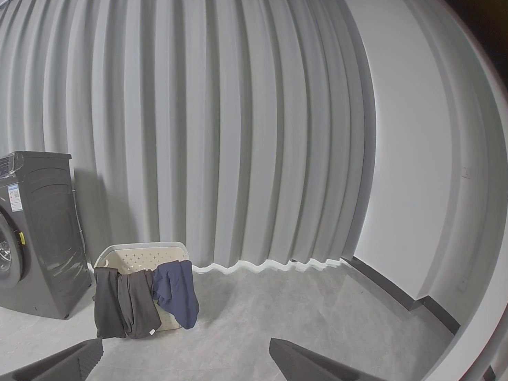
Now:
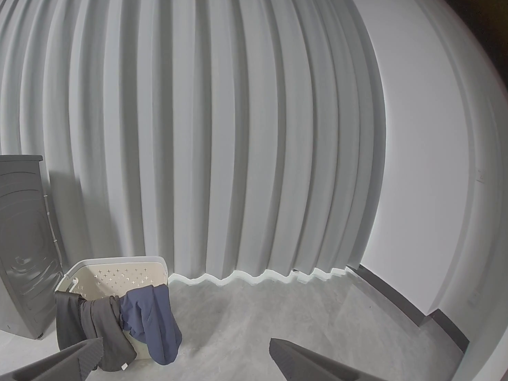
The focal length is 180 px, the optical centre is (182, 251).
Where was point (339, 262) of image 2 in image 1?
[333, 253]
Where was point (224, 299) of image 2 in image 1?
[231, 283]
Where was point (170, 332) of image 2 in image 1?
[192, 301]
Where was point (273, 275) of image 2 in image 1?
[273, 264]
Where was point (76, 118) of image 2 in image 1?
[101, 122]
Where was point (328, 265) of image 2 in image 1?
[323, 256]
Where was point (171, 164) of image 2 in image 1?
[185, 165]
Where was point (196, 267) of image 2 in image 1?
[205, 256]
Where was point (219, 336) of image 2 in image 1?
[228, 312]
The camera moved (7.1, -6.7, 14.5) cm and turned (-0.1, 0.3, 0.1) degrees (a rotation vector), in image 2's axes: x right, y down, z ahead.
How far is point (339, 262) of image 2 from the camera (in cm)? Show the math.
Match in image 1: (333, 253)
Lens distortion: too large to triangulate
Depth by eye: about 112.3 cm
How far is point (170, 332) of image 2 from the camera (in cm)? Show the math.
Match in image 1: (192, 301)
Lens distortion: too large to triangulate
Depth by eye: about 51.0 cm
